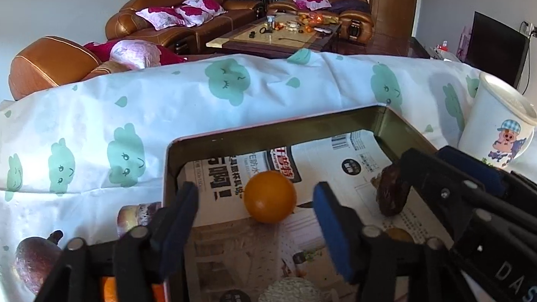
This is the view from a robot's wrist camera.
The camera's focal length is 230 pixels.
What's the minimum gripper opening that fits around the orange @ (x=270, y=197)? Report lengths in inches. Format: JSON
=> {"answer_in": 1.4}
